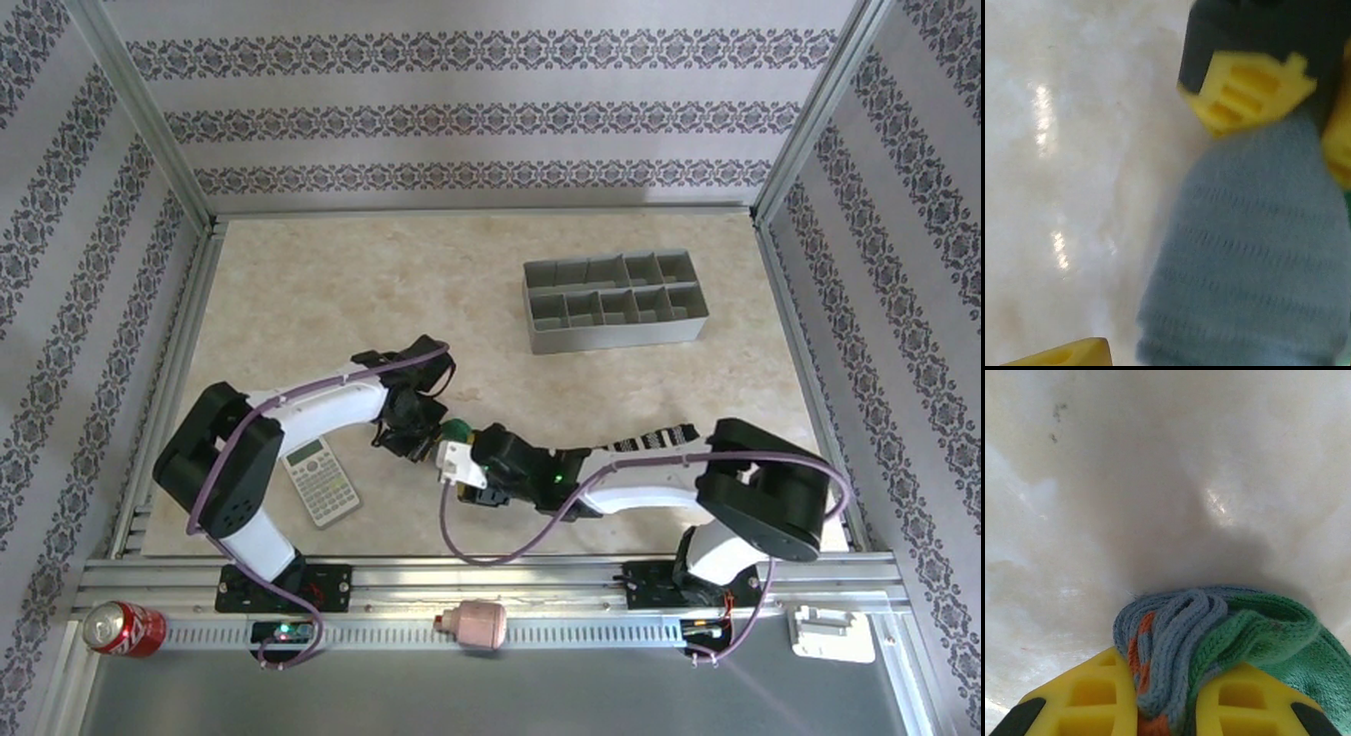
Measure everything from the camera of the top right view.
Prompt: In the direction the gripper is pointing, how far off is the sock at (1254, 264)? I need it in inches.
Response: Around 0.3 in forward.

